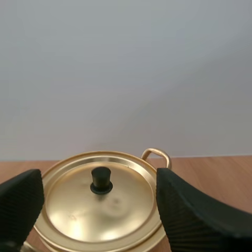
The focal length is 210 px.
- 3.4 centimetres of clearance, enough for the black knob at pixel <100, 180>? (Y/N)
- Y.
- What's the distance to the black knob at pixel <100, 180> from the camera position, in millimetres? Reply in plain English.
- The black knob at pixel <100, 180> is at a depth of 234 millimetres.
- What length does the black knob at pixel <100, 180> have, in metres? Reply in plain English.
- The estimate for the length of the black knob at pixel <100, 180> is 0.032 metres.
